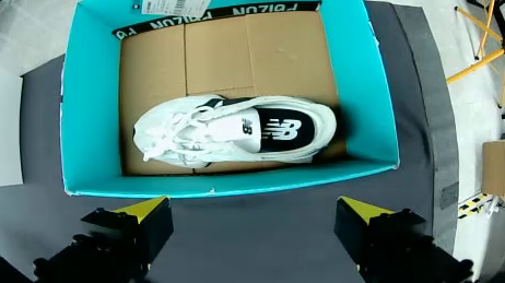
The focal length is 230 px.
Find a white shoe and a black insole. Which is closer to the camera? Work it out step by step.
White shoe: pixel (192, 131), depth ≈ 28.8 cm
Black insole: pixel (288, 129), depth ≈ 31.9 cm
Compare the depths: 28.8 < 31.9
Closer: white shoe
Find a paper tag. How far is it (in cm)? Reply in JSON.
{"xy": [162, 0], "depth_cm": 30.5}
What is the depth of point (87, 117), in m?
0.279
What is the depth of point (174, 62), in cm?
38.4
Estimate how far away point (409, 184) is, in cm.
35.2
